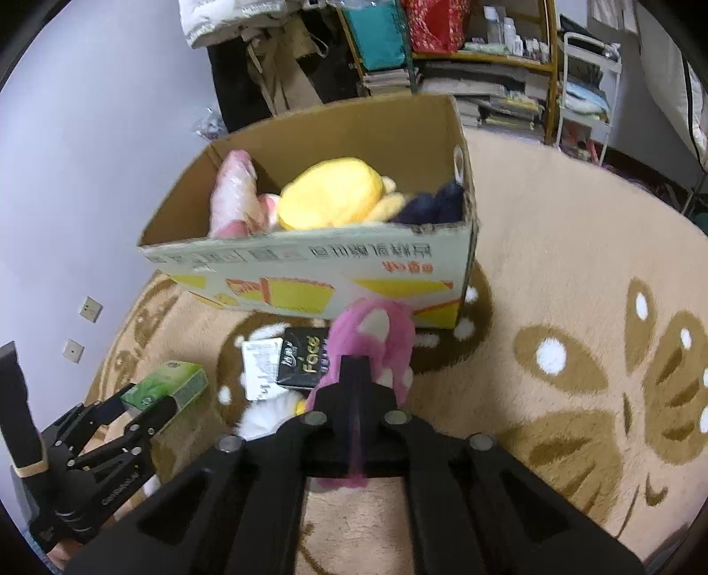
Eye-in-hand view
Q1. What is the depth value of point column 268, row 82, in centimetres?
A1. 73.2

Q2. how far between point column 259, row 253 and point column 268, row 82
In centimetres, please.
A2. 98.3

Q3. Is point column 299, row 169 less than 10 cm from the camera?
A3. No

